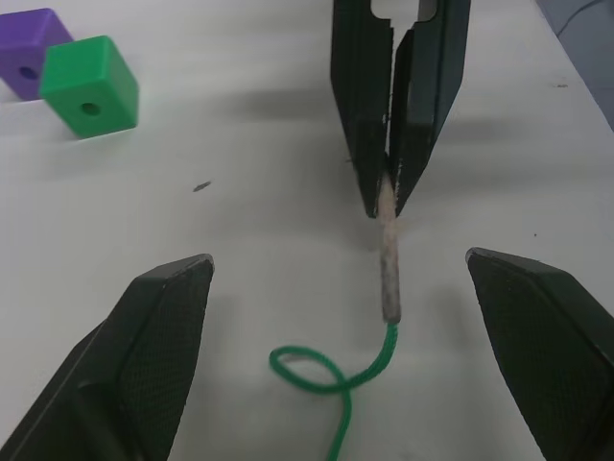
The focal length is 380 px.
Of the green cube at pixel column 90, row 84 and the point at column 144, row 281, nearest the camera position is the point at column 144, row 281.
From the viewpoint of this photo, the point at column 414, row 367 is 111 mm away.
The estimated distance from the green cube at pixel column 90, row 84 to the point at column 414, row 367 is 160 mm.
From the point at column 578, row 99 to the point at column 511, row 271 it is 125 mm.
Of the point at column 578, row 99 and the point at column 460, row 35, the lower depth value goes to the point at column 460, row 35.
In this photo, of the point at column 167, row 271 and the point at column 101, row 161, the one closer to the camera is the point at column 167, row 271.
Along the camera's viewing axis, the point at column 511, row 271 is 80 mm out.
A string stretched from the point at column 167, row 271 to the point at column 101, row 161 would measure 113 mm.
